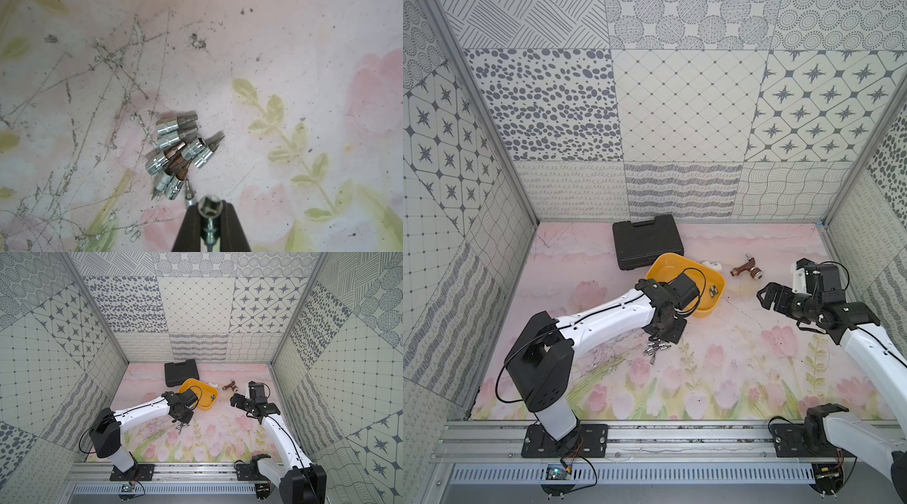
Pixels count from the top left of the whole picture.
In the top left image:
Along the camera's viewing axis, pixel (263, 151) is 7.0 in out.
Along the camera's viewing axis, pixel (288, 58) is 5.9 in out.
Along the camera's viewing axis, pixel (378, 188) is 7.3 in out.
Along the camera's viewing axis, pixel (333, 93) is 6.2 in out.
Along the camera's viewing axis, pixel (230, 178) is 7.4 in out.
